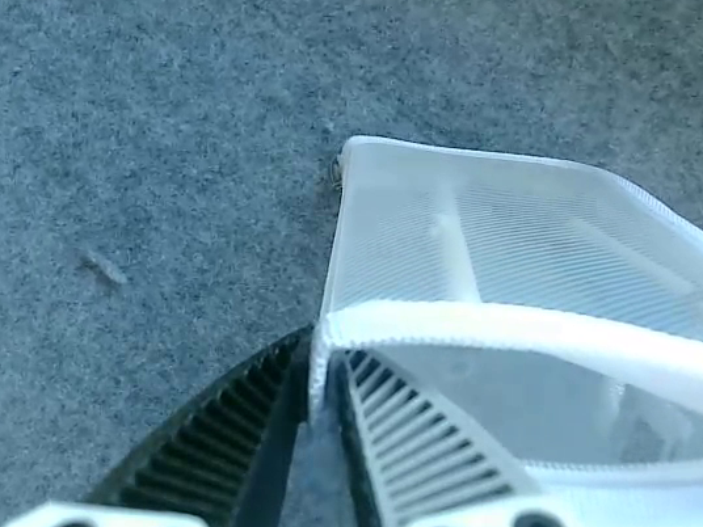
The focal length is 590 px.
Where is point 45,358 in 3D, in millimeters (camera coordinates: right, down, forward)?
(-153, 47, 294)

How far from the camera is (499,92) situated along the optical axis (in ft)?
1.021

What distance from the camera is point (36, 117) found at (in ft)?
1.035

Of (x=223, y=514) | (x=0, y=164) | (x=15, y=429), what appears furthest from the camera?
(x=0, y=164)

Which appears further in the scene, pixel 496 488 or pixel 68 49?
pixel 68 49

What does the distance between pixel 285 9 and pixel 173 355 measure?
194mm

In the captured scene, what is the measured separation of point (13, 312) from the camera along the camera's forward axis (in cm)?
29.8

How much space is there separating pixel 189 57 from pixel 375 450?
280 mm

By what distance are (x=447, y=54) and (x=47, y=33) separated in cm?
22.0

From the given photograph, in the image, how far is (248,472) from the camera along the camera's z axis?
0.303 ft

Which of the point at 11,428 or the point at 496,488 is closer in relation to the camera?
the point at 496,488

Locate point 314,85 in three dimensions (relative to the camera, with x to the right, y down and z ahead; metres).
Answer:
(-0.020, -0.095, 0.315)

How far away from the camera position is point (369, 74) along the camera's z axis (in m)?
0.315

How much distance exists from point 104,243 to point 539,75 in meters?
0.242

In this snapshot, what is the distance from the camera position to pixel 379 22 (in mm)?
320

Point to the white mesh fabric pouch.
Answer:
(505, 260)

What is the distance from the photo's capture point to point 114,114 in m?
0.315

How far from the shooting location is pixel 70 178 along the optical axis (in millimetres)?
309
